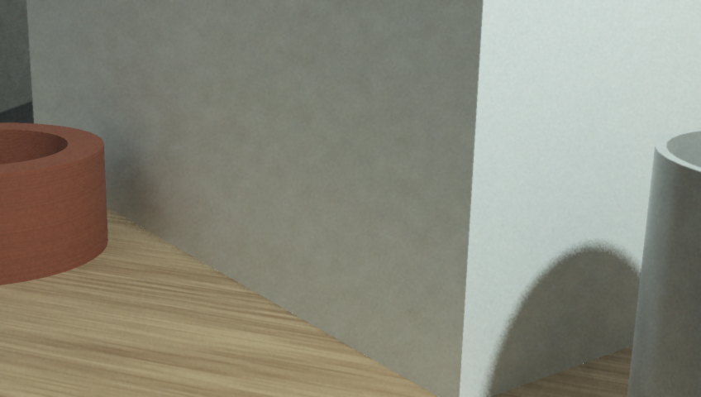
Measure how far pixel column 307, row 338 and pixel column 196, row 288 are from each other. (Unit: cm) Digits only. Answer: 7.0
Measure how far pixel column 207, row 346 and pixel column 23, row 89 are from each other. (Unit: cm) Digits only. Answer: 475.1
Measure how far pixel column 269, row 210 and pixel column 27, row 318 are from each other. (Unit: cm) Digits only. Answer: 10.2
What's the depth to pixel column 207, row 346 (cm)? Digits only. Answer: 36.4
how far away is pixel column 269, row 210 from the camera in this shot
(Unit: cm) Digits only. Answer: 40.0
